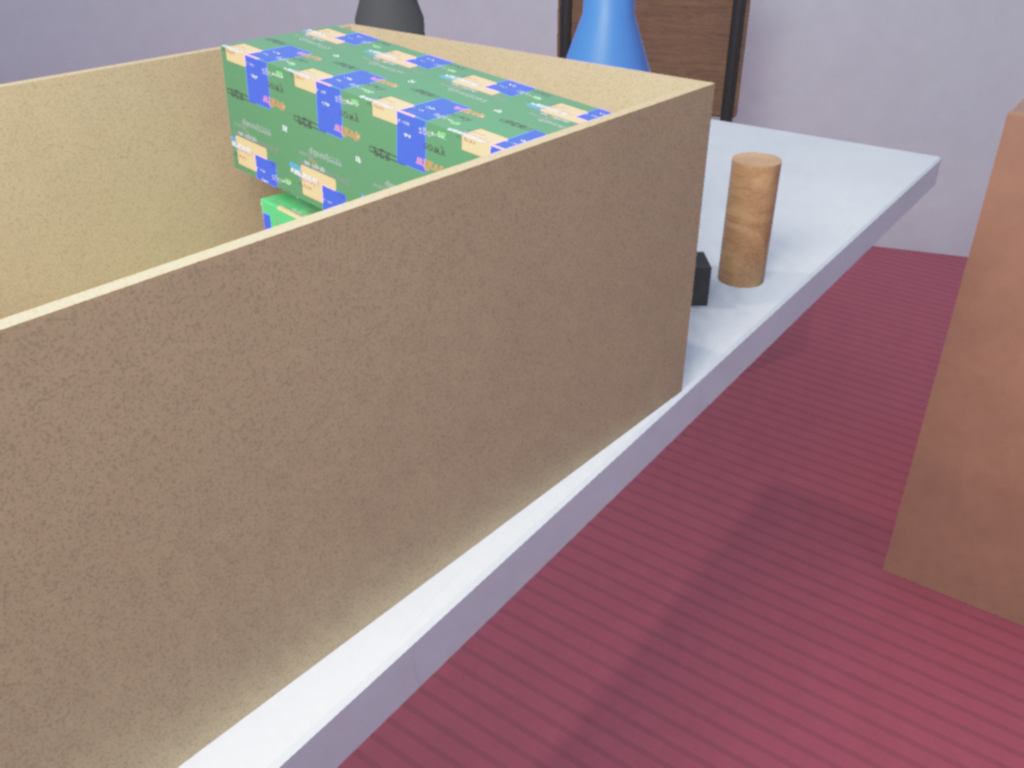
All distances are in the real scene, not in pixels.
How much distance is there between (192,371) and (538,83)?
29.9 centimetres

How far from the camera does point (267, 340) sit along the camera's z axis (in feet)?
0.894

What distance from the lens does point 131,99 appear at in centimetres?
47.5

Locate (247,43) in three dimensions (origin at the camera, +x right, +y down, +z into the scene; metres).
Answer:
(-0.140, -0.180, 0.477)

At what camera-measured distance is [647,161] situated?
403 mm

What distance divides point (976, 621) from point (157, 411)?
1.472 metres

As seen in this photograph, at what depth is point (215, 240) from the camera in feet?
1.778

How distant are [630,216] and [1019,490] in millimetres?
1159

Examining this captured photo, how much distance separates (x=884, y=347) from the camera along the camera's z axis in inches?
85.94

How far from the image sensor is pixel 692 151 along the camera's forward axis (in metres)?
0.430

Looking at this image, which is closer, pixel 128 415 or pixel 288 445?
pixel 128 415

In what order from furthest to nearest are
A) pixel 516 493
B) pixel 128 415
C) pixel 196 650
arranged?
1. pixel 516 493
2. pixel 196 650
3. pixel 128 415

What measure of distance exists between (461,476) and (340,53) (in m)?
0.243

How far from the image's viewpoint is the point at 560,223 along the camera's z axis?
0.368 m

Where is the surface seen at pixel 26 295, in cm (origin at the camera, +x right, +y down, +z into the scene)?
(-25.1, -4.6, 46.7)

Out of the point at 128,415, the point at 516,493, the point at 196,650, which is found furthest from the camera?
the point at 516,493

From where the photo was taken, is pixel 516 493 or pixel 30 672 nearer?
pixel 30 672

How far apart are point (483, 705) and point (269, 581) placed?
3.438ft

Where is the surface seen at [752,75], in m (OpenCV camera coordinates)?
(0.696, -0.893, 2.612)

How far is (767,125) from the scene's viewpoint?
2.666 meters

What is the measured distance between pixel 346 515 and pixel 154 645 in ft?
0.254

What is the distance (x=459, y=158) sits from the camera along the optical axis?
388 mm

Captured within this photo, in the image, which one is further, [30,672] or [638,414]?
[638,414]
